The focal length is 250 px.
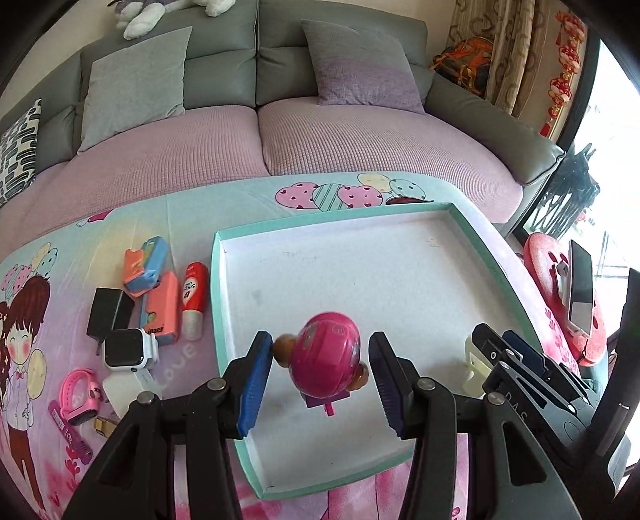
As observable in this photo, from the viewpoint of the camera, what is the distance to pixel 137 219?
26.8cm

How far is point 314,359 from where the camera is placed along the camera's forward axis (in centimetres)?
9.7

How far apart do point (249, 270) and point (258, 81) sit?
32.27 inches

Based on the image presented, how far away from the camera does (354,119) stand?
527 millimetres

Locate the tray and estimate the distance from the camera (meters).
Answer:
(218,303), 0.186 meters

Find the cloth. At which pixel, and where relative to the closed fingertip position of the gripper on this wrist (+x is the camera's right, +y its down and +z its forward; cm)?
(184, 353), offset (-11.6, 3.3, 5.2)

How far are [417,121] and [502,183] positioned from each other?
1.057 ft

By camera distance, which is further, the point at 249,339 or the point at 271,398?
the point at 249,339

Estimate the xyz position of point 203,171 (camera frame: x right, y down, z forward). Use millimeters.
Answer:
(-202, -181, 366)

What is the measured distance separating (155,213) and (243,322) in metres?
0.22

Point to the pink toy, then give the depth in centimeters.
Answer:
(326, 366), 9.6 centimeters

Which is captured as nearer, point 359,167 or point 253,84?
point 359,167

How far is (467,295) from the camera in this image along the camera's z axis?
23.6 centimetres

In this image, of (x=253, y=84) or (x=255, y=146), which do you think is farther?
(x=253, y=84)

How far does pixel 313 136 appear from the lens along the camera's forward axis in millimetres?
449

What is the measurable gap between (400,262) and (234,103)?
2.642 feet

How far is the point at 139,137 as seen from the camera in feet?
1.42

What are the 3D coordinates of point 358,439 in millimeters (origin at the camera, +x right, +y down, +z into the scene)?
(30, 125, 156)

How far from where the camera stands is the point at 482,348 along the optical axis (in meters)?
0.15

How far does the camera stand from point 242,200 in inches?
11.84
